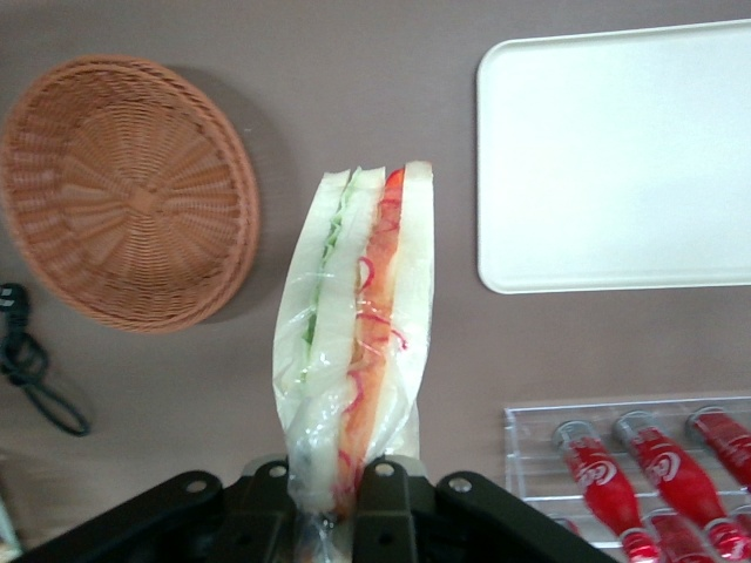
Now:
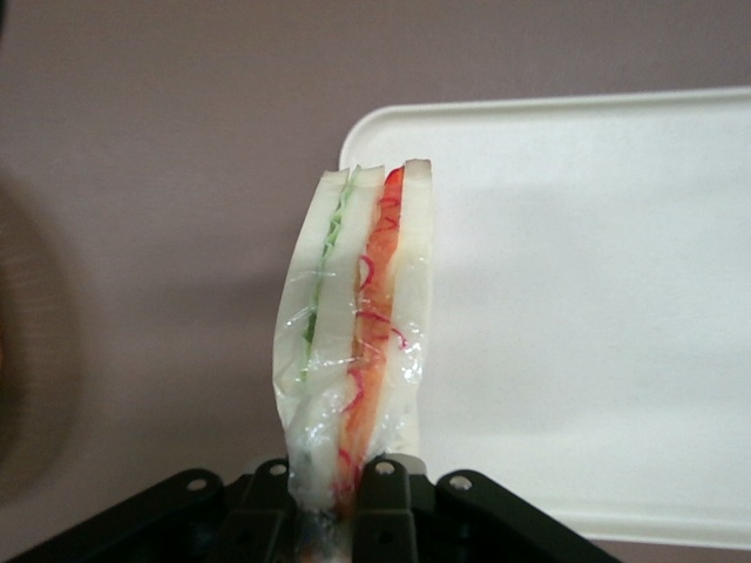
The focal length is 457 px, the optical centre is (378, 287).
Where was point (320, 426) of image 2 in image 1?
moved
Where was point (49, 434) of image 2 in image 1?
[280, 261]
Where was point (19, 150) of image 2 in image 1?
[265, 74]
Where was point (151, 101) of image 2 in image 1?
[355, 38]
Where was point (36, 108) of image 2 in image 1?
[278, 45]
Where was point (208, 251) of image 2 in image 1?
[390, 134]
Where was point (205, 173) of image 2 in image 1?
[389, 83]
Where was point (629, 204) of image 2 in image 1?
[643, 93]
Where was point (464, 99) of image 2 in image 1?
[550, 32]
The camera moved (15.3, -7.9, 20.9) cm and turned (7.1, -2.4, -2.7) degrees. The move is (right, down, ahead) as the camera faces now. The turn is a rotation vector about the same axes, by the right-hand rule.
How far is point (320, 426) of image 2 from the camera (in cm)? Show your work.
In image 1: it moved, so can't triangulate
Estimated depth ≈ 12.5 cm
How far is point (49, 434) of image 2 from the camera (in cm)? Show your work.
In image 1: (280, 261)
Lens distortion: small
Corrected for the turn = (280, 261) rotated by (-7.1, 2.4, 2.7) degrees = (300, 314)
Parallax in x = 300 - 49 = 251 px
Pixels from centre = 300 - 378 = -78 px
Depth = (focal length * move right - pixels from centre * move ahead) / parallax = (457 * 15.3 - (-78) * 20.9) / 251 = (6992.1 - (-1630.2)) / 251 = 8622.3 / 251 = 34.4 cm
